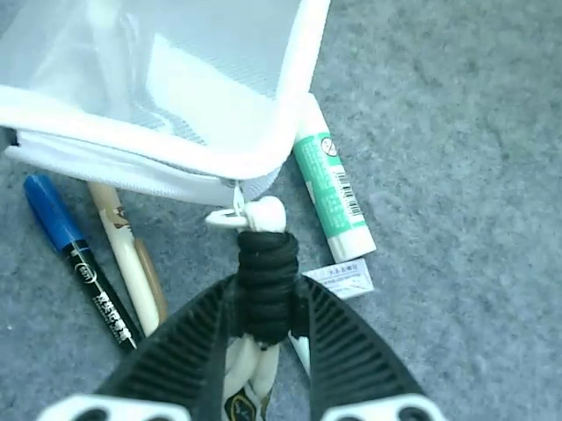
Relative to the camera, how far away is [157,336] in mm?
95

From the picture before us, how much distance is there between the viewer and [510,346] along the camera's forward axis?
0.19 metres

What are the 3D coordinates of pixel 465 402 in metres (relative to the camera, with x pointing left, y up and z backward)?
(-0.080, -0.088, -0.182)

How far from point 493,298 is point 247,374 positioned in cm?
13.0

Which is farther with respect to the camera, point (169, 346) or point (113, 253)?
point (113, 253)

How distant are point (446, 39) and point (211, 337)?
0.20 metres

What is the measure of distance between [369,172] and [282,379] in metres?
0.11

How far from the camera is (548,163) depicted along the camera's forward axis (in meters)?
0.20

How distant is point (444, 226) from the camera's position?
196 millimetres

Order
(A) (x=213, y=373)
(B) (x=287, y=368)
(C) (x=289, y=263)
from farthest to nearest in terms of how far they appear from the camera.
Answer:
1. (B) (x=287, y=368)
2. (C) (x=289, y=263)
3. (A) (x=213, y=373)

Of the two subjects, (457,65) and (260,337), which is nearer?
(260,337)

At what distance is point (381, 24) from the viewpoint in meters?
0.21

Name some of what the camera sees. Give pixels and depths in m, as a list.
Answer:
- green glue stick [333, 180]: 0.181 m
- blue pen [75, 254]: 0.182 m
- small white label [342, 276]: 0.174 m
- beige pen [127, 254]: 0.184 m

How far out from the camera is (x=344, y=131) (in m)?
0.20

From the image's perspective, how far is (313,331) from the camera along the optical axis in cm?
10.1

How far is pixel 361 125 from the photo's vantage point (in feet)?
0.67

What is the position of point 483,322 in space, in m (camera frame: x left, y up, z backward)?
(-0.091, -0.053, -0.189)

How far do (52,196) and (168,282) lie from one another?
0.07m
